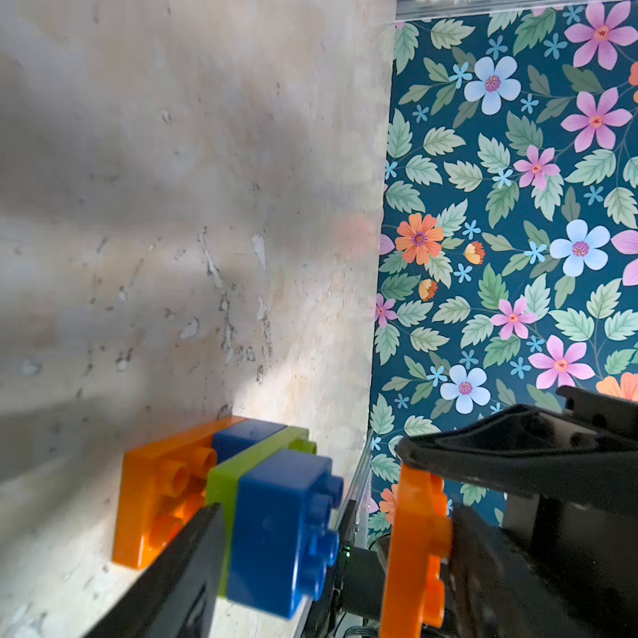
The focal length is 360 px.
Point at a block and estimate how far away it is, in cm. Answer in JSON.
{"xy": [285, 546], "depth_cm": 8.7}
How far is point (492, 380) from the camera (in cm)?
69.3
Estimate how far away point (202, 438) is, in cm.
12.5
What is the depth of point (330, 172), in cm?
29.9
